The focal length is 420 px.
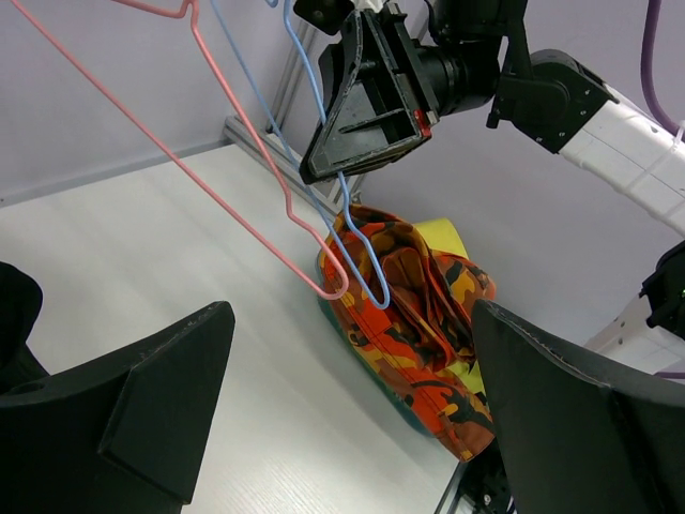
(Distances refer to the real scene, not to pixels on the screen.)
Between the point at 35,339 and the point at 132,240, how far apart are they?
19.2 centimetres

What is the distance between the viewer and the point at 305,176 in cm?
28.2

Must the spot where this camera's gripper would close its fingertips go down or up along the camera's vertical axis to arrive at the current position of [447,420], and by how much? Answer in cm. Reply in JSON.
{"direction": "down", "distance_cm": 17.4}

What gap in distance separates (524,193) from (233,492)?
655 mm

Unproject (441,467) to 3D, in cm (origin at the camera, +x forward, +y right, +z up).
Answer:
(58.7, 13.2, -29.7)

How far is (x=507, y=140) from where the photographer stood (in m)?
0.734

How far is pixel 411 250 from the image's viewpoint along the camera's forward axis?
551mm

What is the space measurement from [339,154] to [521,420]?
210mm

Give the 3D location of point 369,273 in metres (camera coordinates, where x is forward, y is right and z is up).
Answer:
(0.565, 0.029, -0.022)

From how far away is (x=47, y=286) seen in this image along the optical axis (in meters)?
0.528

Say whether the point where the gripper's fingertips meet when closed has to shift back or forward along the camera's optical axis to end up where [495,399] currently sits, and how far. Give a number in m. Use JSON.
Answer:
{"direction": "back", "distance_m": 0.024}

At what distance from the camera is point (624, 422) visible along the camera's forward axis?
0.212ft

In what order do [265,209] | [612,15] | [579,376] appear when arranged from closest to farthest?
1. [579,376]
2. [612,15]
3. [265,209]

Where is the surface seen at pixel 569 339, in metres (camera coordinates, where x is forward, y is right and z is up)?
(0.826, 0.442, -0.164)

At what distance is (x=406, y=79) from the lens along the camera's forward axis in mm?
293

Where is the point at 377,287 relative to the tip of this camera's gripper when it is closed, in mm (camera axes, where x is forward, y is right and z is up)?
(412, 38, -21)

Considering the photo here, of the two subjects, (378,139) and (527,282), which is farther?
(527,282)

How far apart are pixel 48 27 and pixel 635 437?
0.668m

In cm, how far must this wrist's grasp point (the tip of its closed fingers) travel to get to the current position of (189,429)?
6.3

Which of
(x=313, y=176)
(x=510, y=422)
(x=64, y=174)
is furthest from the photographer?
(x=64, y=174)

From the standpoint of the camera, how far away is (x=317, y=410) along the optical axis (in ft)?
1.860

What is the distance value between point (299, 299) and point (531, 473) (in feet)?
1.950

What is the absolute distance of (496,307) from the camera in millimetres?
130

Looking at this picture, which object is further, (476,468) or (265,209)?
(265,209)

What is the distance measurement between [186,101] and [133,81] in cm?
12.0

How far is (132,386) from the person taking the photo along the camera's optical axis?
0.277 feet

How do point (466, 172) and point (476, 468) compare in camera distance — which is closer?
point (476, 468)
